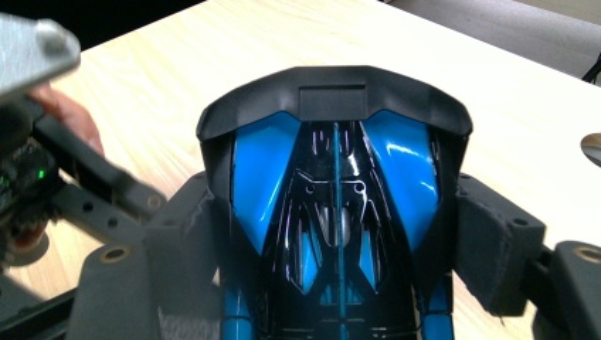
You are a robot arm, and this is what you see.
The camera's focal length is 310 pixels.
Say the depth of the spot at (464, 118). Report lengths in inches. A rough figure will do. 3 in or so.
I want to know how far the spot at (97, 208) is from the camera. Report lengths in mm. Somewhere near 112 mm.
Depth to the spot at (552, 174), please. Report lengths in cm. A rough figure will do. Close to 26 cm.
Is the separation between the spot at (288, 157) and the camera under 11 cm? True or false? true
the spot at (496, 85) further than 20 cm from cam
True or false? true
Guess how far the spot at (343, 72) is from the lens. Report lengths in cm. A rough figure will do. About 8 cm.
